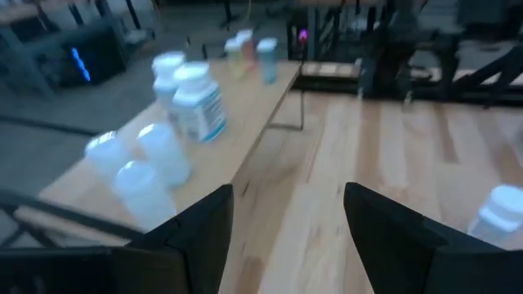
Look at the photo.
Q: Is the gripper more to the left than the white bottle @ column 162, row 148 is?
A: Nope
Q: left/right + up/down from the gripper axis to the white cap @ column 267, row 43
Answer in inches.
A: Left by 0.2 inches, up by 2.8 inches
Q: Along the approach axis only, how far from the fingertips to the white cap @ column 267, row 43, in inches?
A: 13.5 inches
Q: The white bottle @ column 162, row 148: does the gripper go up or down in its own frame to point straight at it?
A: Down
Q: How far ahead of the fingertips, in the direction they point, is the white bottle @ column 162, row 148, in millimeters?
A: 128 millimeters
